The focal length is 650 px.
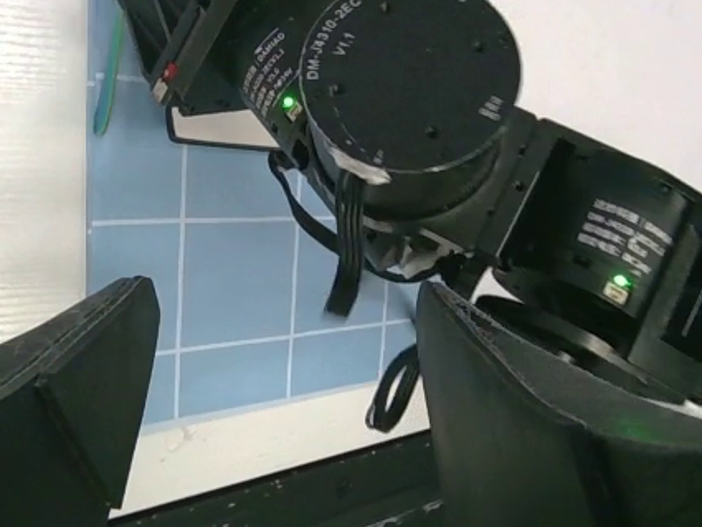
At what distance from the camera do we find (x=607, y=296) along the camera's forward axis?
211 mm

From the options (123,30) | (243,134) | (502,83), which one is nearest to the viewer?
(502,83)

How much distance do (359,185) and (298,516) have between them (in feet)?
1.22

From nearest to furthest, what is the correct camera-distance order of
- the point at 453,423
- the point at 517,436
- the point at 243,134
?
the point at 517,436, the point at 453,423, the point at 243,134

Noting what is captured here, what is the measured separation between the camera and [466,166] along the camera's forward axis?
6.46 inches

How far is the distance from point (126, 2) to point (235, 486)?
12.52 inches

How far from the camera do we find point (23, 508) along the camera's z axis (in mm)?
79

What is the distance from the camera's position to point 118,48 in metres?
0.34

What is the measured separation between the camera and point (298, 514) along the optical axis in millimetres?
483

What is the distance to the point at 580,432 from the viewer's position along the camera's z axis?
0.07 m

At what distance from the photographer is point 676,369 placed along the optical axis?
216mm

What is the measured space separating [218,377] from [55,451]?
0.34m

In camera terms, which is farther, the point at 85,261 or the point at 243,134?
the point at 243,134

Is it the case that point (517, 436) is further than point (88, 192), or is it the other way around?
point (88, 192)

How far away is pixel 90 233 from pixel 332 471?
0.851ft

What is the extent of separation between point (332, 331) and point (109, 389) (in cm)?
36.1

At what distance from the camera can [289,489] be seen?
1.558 ft

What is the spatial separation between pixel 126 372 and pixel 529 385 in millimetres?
73

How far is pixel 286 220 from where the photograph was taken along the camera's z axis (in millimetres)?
430

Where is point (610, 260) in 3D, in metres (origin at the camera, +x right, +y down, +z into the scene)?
(0.083, -0.001, 0.213)

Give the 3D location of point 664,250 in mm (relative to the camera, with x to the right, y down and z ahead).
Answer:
(101, -5, 216)

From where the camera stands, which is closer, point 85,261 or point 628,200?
point 628,200

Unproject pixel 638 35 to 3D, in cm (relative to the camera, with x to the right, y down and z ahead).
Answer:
(27.9, -22.2, 63.2)
